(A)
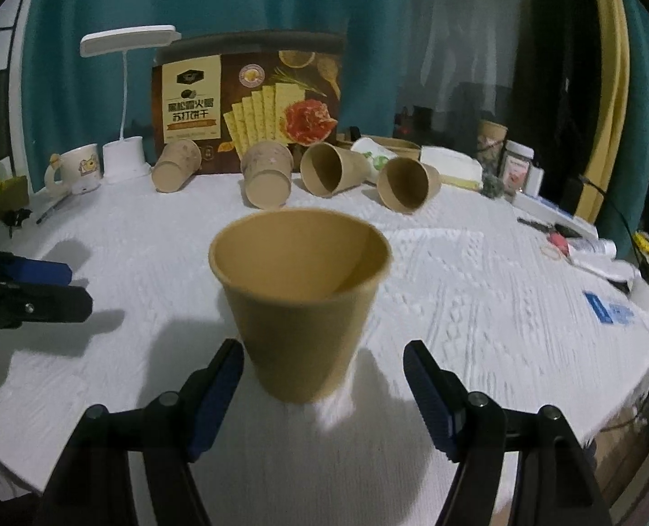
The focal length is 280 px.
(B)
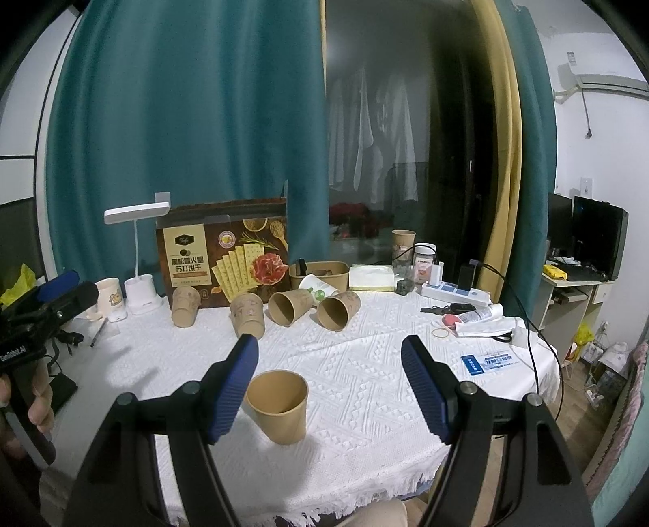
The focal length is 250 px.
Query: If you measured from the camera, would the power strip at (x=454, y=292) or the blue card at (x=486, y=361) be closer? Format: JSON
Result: {"value": "blue card"}
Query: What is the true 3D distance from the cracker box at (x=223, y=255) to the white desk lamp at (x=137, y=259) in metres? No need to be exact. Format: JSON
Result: {"value_m": 0.27}
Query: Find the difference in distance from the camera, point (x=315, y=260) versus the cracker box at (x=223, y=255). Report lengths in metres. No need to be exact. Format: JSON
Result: {"value_m": 0.19}
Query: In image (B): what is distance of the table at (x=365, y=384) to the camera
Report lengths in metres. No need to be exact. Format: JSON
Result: {"value_m": 0.36}
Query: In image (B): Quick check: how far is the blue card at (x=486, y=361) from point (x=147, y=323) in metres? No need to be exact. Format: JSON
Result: {"value_m": 0.76}
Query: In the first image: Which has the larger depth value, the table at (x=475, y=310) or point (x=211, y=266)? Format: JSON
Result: {"value": "table at (x=475, y=310)"}
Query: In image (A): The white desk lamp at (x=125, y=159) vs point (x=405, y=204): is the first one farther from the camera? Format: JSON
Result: {"value": true}
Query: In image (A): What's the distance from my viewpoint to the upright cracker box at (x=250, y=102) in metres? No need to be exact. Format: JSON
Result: {"value_m": 0.39}
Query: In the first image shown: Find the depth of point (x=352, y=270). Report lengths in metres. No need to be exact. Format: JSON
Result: {"value_m": 0.13}
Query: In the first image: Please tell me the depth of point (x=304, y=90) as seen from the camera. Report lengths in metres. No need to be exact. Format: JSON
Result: {"value_m": 0.39}
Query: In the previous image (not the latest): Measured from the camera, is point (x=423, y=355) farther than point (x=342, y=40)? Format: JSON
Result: {"value": false}
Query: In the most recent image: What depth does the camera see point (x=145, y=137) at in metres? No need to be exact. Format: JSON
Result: {"value_m": 0.47}
